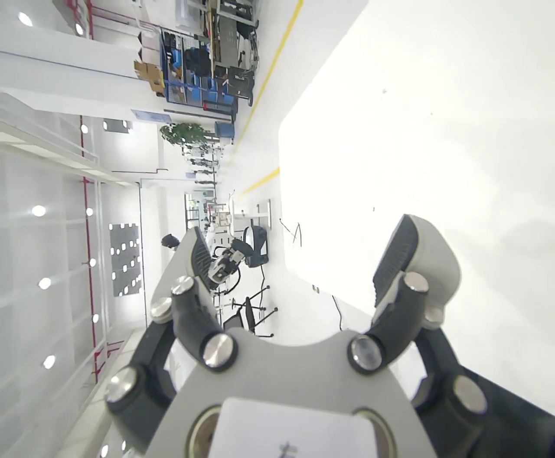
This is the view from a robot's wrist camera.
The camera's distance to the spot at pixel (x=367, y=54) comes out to 0.36m.
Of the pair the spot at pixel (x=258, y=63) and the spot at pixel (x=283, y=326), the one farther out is the spot at pixel (x=258, y=63).
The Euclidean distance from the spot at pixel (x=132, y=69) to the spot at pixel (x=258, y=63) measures 3.67m.
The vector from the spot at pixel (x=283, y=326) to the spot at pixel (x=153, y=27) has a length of 6.98m.
